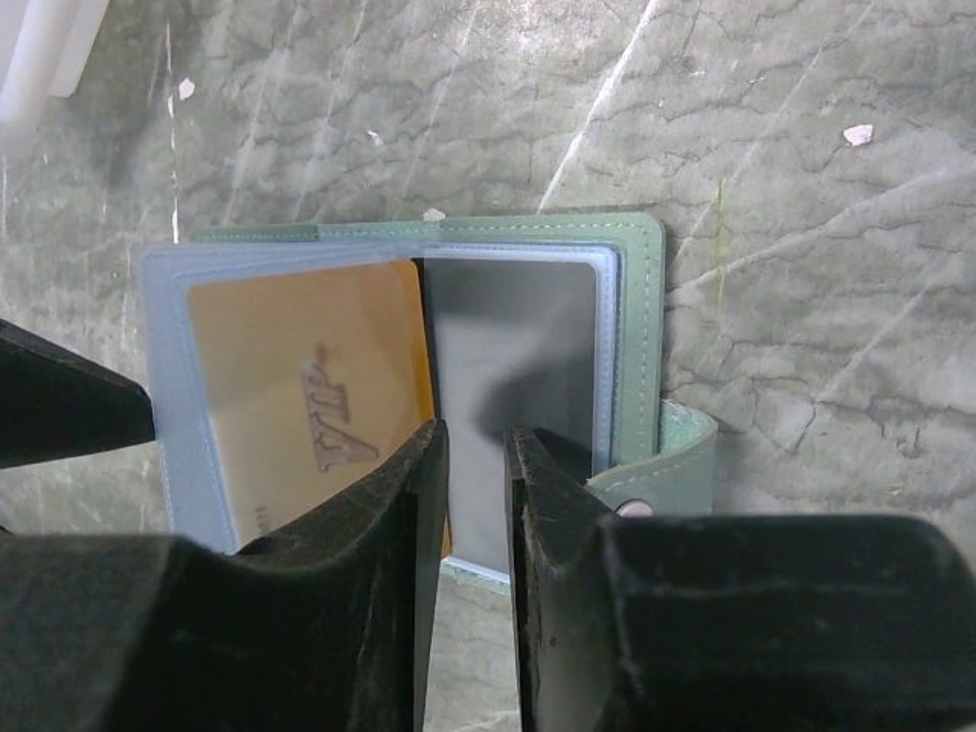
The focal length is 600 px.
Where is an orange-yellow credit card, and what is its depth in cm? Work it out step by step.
Location: (313, 357)
Endpoints: (211, 415), (429, 373)
Apparent size = √((429 − 211)² + (415 − 373)²) = 222 px
Physical size ≈ 5.6 cm
Distance = focal length × physical size / apparent size = 600 × 5.6 / 222 = 15.1 cm
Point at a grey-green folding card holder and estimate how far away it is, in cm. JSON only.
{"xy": [668, 465], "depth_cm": 11.3}
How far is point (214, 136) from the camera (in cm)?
19.9
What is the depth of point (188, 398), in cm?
12.7
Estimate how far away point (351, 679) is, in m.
0.06
